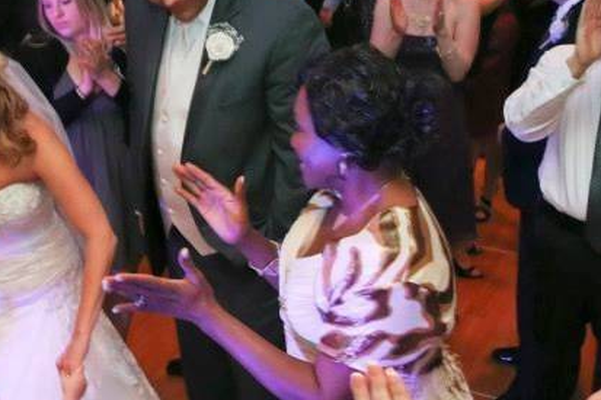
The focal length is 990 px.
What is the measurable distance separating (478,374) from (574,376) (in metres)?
0.78

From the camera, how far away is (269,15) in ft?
8.46

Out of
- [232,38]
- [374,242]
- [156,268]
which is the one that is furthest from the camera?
[156,268]

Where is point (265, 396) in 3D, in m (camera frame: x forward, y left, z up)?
(2.68, 0.09, -0.53)

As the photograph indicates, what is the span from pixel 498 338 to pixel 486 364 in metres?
0.23

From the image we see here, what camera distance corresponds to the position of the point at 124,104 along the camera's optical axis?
3.13m

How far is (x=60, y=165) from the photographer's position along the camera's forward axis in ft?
8.42

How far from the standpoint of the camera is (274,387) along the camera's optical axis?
186 cm

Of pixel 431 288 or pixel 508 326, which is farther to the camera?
pixel 508 326

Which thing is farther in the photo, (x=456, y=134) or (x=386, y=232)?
(x=456, y=134)

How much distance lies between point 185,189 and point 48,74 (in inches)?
49.3

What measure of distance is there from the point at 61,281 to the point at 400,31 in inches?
73.6

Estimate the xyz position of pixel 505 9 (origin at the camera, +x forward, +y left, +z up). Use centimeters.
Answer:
(474, -98, 91)

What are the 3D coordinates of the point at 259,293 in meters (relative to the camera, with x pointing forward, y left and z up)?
(2.73, 0.11, -0.25)

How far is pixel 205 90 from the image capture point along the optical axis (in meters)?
2.58

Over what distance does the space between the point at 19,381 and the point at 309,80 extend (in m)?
1.25

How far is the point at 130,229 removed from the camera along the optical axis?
3.26 metres

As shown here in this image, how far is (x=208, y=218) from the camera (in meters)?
2.16

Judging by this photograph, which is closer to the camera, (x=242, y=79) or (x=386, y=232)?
(x=386, y=232)

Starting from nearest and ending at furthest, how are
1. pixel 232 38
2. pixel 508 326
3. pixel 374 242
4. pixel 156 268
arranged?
pixel 374 242 < pixel 232 38 < pixel 156 268 < pixel 508 326

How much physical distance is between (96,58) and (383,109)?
1472 mm

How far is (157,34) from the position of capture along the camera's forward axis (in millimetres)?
2693

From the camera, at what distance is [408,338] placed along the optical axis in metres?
1.77
